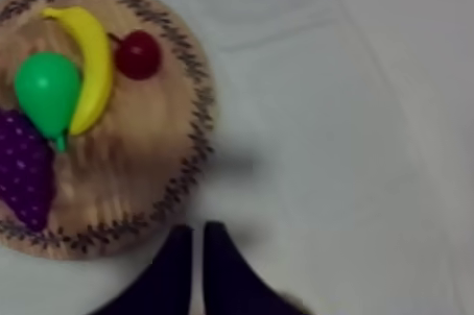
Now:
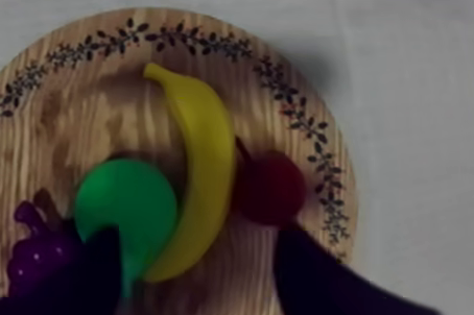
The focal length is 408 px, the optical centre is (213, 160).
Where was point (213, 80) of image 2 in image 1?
[88, 9]
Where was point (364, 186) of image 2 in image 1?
[209, 45]
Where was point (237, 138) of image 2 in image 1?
[110, 33]
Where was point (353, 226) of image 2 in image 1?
[208, 68]
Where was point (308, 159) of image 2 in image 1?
[161, 35]
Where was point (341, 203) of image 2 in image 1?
[193, 56]
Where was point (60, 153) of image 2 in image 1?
[2, 78]
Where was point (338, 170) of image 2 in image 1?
[184, 36]
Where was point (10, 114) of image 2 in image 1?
out of view
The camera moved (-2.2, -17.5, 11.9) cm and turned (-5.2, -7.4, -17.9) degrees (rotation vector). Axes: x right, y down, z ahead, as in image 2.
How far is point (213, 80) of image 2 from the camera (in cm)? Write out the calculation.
Match in image 1: (88, 9)
Lens distortion: too large to triangulate
Depth by eye ≈ 28.8 cm
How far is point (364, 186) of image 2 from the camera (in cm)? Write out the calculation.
Match in image 1: (209, 45)
Lens distortion: too large to triangulate
Depth by eye ≈ 30.6 cm
